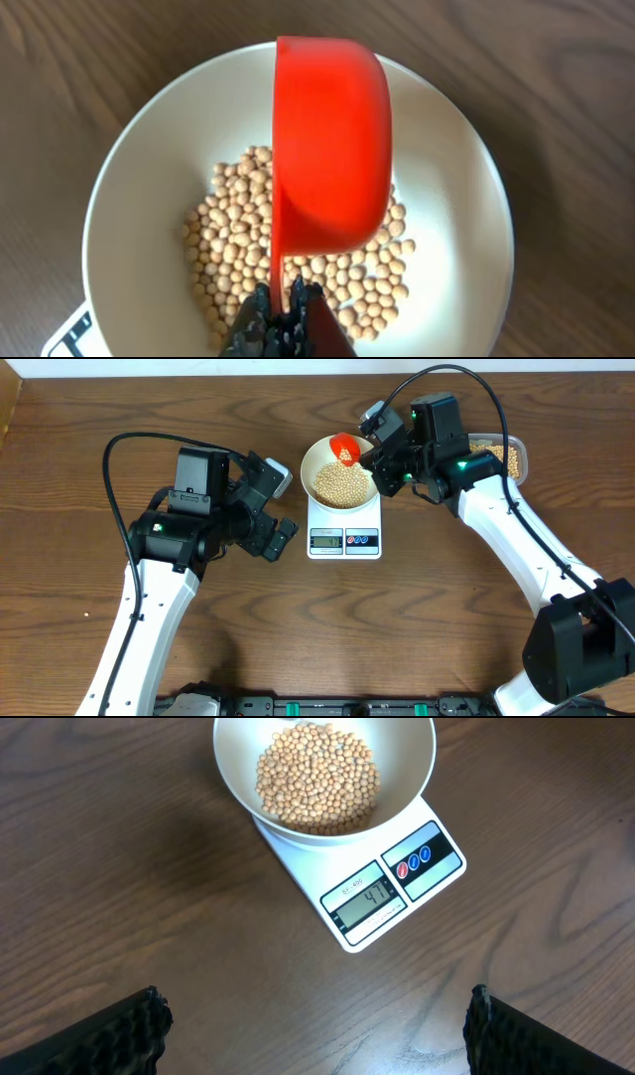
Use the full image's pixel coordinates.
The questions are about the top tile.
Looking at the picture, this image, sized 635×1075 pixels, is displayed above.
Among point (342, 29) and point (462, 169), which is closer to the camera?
point (462, 169)

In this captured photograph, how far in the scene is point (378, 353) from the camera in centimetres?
21.7

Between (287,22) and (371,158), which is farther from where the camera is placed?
(287,22)

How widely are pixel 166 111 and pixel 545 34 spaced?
254 millimetres

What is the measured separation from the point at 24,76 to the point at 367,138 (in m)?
0.337

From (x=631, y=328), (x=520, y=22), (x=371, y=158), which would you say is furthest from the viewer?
(x=520, y=22)

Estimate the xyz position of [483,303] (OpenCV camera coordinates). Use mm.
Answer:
(60, 45, 177)

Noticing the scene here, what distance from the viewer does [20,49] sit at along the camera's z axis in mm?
341

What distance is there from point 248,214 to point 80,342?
124 mm

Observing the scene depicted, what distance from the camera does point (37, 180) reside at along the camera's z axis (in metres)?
0.305

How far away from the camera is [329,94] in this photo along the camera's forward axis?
0.326 ft

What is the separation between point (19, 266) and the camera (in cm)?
28.6

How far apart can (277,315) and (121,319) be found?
0.405 feet

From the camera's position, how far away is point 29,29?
347mm

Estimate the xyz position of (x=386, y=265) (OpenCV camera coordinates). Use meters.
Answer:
(0.033, 0.042, 0.234)

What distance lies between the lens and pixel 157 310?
0.207 meters

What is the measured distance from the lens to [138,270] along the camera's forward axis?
0.208m

